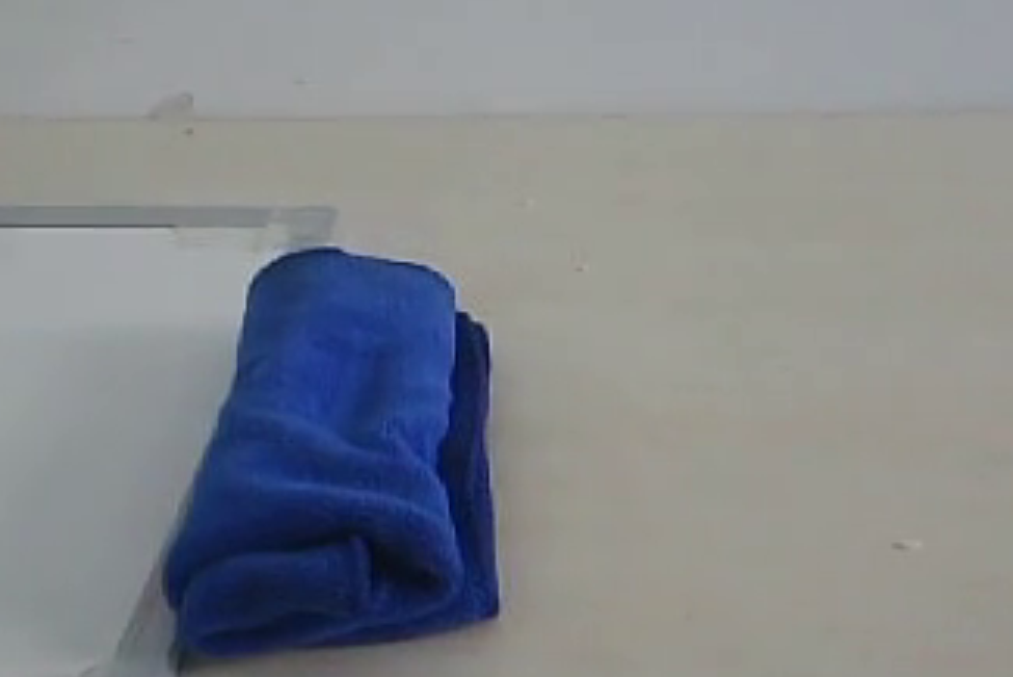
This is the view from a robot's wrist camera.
Input: distance camera the blue cloth
Roughly is fine. Spell it out.
Output: thirty-eight centimetres
Input: How broad is the blue cloth? Roughly is fine. Spell it out.
Output: eight centimetres
